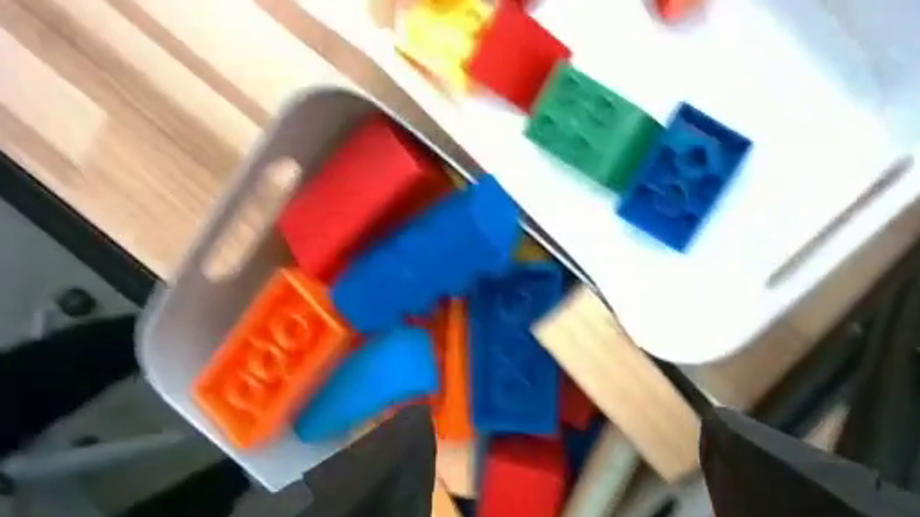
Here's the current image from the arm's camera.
Cropping steadily from the right border, which object starts losing pixels first: the long blue block at (387, 373) or the blue brick at (687, 169)?
the blue brick
When passing the long blue block at (387, 373) over to the blue brick at (687, 169), does the object travel leftward in the photo?
no
